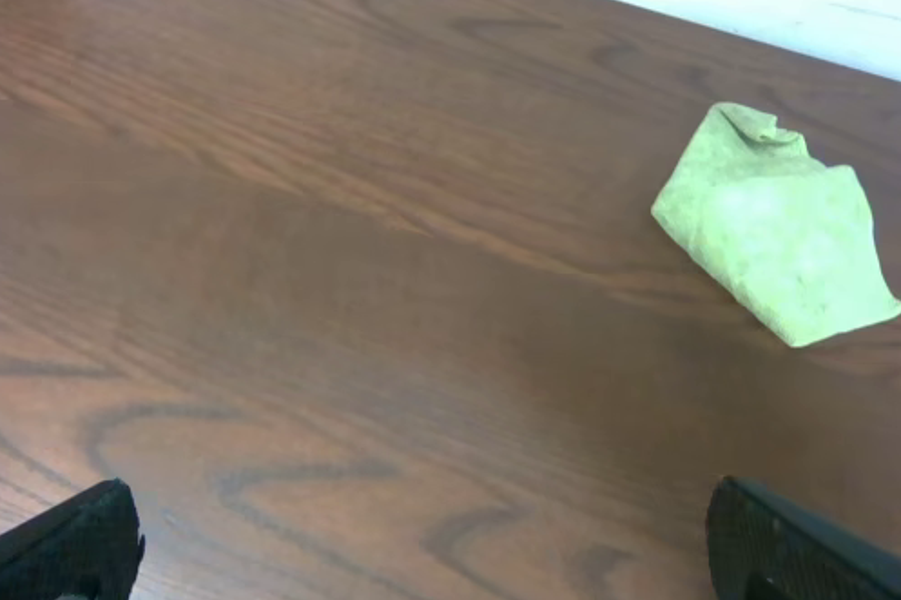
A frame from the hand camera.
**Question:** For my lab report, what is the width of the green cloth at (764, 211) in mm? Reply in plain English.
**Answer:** In reality, the green cloth at (764, 211) is 208 millimeters wide.

